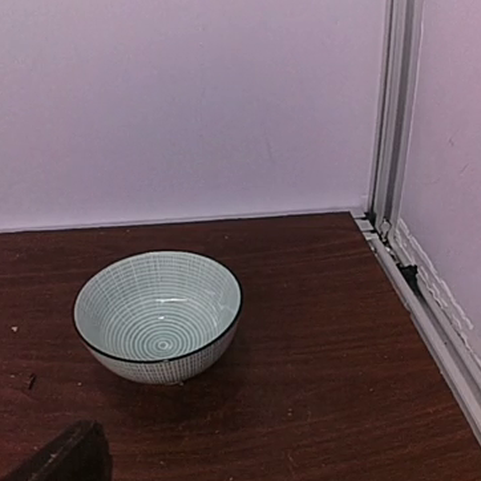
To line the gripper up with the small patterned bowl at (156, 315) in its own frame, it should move 0.10 meters to the left and 0.10 meters down.
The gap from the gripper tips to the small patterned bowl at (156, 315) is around 0.24 meters.
